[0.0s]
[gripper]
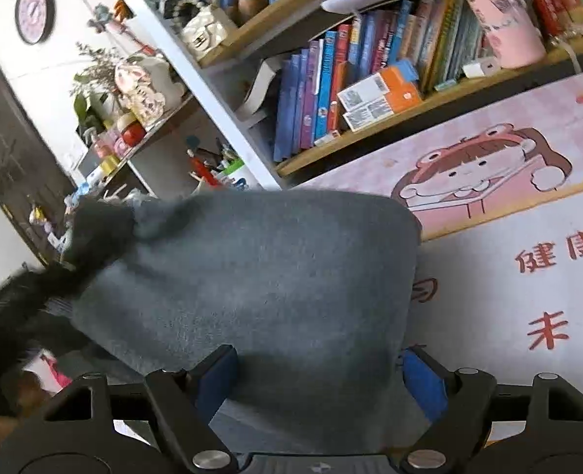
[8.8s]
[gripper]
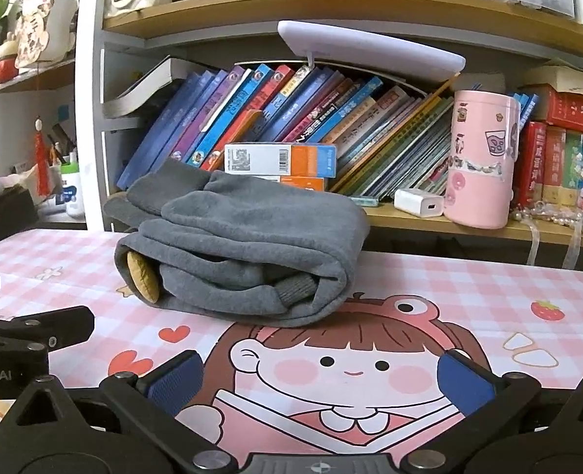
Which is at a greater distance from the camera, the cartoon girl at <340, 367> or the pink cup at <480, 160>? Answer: the pink cup
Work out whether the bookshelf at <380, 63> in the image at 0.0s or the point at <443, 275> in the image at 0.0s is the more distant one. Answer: the bookshelf at <380, 63> in the image at 0.0s
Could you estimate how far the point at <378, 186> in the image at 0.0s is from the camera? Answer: 47.5 cm
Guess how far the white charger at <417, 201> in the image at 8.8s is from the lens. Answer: 42.4 cm
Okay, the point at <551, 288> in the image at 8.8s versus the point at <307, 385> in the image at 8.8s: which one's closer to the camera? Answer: the point at <307, 385> in the image at 8.8s
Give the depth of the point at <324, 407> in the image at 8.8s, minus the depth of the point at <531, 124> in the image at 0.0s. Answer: -16.7 cm
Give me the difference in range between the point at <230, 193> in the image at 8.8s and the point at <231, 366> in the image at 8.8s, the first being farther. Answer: 13.6 cm
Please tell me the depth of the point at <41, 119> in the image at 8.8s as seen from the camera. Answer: 76.1 cm
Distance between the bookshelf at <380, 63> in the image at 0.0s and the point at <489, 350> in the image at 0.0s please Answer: 58.7 cm
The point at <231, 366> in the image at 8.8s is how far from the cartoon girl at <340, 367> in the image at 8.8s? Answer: 7.2 cm
